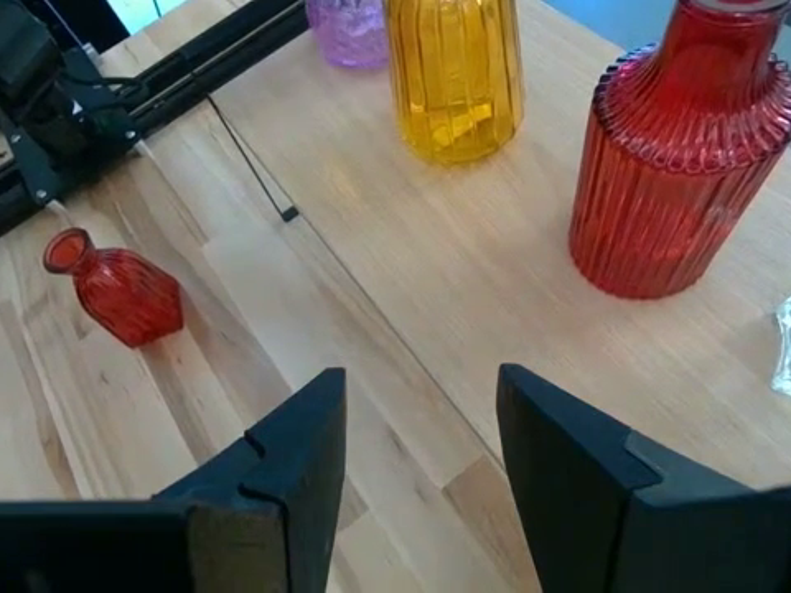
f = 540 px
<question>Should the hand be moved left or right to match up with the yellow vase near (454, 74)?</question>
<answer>right</answer>
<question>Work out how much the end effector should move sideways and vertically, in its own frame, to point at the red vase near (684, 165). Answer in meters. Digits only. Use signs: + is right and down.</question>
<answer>(0.083, -0.036)</answer>
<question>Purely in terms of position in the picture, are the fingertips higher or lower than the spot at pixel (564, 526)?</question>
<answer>higher</answer>
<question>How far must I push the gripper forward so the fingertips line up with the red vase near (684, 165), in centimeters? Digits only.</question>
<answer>6.9</answer>
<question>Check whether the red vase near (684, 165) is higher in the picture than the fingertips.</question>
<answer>yes</answer>
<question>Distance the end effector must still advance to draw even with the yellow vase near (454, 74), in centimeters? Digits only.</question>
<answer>15.6</answer>
